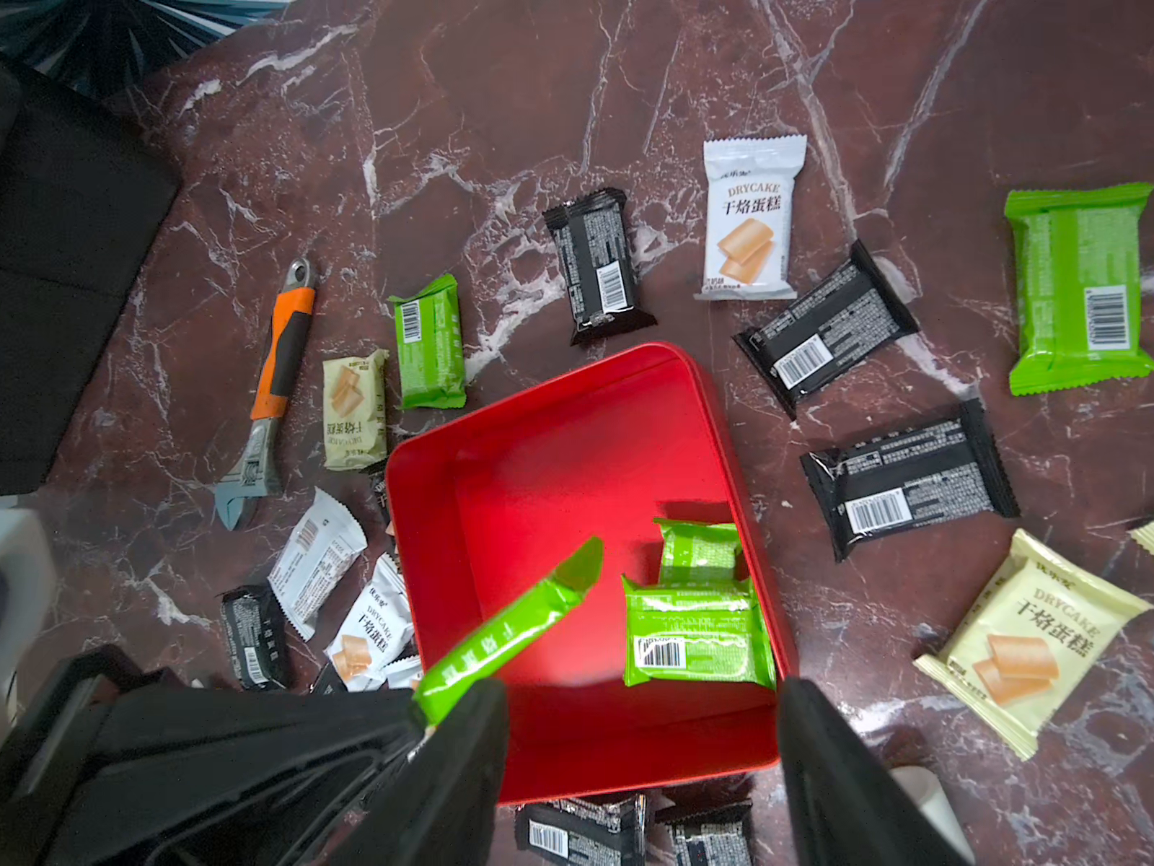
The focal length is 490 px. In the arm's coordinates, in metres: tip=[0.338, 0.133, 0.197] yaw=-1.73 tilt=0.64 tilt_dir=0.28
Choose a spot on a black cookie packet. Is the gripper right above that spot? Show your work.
Black cookie packet: at (922, 476)
Spot straight below the gripper: (737, 565)
Error right in the image ≈ 0.089 m
Error up in the image ≈ 0.044 m
Image right, in the arm's axes = (cos(yaw), sin(yaw)) = (cos(-1.73), sin(-1.73)) = (-0.159, -0.987)
Image up, in the arm's axes = (-sin(yaw), cos(yaw)) = (0.987, -0.159)
Move = error right × image right + error up × image up = 0.089 × (-0.159, -0.987) + 0.044 × (0.987, -0.159) = (0.029, -0.095) m
Target = tip + move = (0.338, 0.133) + (0.029, -0.095) = (0.367, 0.038) m
Distance to move = √(0.029² + (-0.095)²) = 0.099 m
Lined up (within 0.02 m)? 0.099 ≥ 0.02, so no
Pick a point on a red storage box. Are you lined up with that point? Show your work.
Red storage box: at (605, 449)
Spot straight below the gripper: (737, 565)
Error right in the image ≈ -0.079 m
Error up in the image ≈ 0.058 m
Image right, in the arm's axes = (cos(yaw), sin(yaw)) = (cos(-1.73), sin(-1.73)) = (-0.159, -0.987)
Image up, in the arm's axes = (-sin(yaw), cos(yaw)) = (0.987, -0.159)
Move = error right × image right + error up × image up = -0.079 × (-0.159, -0.987) + 0.058 × (0.987, -0.159) = (0.070, 0.069) m
Target = tip + move = (0.338, 0.133) + (0.070, 0.069) = (0.408, 0.202) m
Distance to move = √(0.070² + 0.069²) = 0.098 m
Lined up (within 0.02 m)? 0.098 ≥ 0.02, so no
